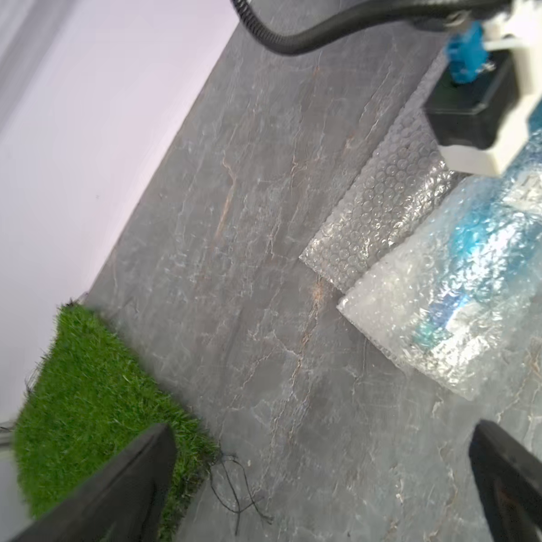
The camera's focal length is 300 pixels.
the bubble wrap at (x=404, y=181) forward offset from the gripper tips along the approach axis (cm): 24
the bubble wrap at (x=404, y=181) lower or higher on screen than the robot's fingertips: higher
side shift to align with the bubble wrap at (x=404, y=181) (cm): right: 9
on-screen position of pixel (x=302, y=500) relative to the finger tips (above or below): below
